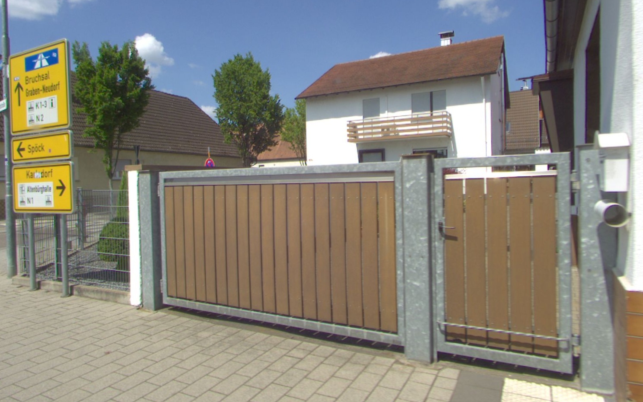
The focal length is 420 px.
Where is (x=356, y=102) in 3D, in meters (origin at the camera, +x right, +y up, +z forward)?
(1.94, 5.30, 23.74)

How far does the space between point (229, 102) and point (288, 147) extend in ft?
66.1

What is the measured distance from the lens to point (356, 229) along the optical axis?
12.5 feet

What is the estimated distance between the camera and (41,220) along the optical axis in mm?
7168

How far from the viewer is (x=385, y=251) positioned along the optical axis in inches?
145

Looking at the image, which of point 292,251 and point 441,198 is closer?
point 441,198

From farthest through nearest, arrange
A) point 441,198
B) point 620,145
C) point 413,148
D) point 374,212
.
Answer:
point 413,148 > point 374,212 > point 441,198 > point 620,145

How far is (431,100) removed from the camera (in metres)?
22.1

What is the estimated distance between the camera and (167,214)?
4.91m

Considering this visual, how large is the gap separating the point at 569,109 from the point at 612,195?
534 centimetres

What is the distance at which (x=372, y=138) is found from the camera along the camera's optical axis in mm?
22126

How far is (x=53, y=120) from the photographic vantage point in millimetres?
5464

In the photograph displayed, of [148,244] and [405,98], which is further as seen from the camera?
[405,98]

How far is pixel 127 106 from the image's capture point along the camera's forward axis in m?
22.8

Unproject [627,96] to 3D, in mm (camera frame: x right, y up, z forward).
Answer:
(1865, 616, 2689)

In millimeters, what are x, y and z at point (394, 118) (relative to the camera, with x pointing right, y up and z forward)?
(3873, 4231, 22832)

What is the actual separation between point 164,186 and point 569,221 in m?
4.02

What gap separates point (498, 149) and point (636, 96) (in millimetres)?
22901

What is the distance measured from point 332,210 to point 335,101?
21.2m

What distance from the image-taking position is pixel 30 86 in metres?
5.66

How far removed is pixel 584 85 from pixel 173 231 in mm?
5528

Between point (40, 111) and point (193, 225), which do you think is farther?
point (40, 111)

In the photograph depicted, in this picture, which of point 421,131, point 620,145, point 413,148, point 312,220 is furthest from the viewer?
point 413,148
